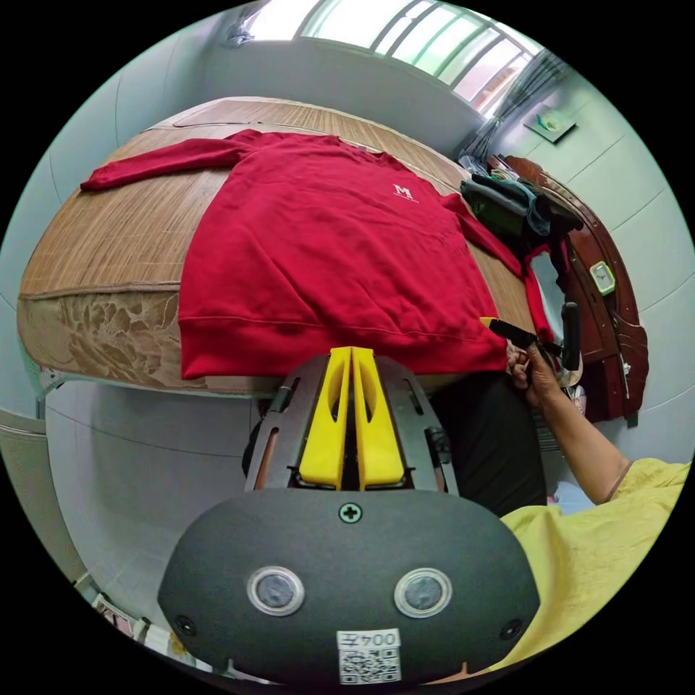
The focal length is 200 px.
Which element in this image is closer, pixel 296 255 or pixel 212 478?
pixel 296 255

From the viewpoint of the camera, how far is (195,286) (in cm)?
17.3

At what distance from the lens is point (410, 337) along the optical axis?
26.9 cm

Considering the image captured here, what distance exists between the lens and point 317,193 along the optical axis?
0.984 ft

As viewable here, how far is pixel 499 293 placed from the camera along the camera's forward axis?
46.4 cm

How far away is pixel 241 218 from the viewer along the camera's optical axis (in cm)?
22.2

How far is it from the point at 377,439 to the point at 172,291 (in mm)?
264

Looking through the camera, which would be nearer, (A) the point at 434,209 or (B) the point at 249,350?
(B) the point at 249,350

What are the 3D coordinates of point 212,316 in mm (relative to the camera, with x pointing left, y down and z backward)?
(138, -37, -176)

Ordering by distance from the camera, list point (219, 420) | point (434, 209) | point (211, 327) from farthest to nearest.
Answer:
point (219, 420), point (434, 209), point (211, 327)

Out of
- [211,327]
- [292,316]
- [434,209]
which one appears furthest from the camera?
[434,209]

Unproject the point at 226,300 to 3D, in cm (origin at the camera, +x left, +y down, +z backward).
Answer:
(12.9, -5.5, -18.5)

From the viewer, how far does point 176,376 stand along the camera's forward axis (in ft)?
0.73

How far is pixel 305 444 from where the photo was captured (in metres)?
0.07

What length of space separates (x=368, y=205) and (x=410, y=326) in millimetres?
270

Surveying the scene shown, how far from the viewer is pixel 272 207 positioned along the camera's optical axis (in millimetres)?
249

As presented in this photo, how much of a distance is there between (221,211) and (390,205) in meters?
0.34

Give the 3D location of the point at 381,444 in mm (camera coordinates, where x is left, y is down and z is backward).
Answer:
(-11, 34, -71)

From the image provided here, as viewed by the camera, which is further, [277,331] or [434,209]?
[434,209]

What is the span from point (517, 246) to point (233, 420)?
1.33 metres

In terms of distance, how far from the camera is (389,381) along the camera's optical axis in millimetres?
97

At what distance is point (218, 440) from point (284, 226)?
0.64 m

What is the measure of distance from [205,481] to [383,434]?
28.65 inches
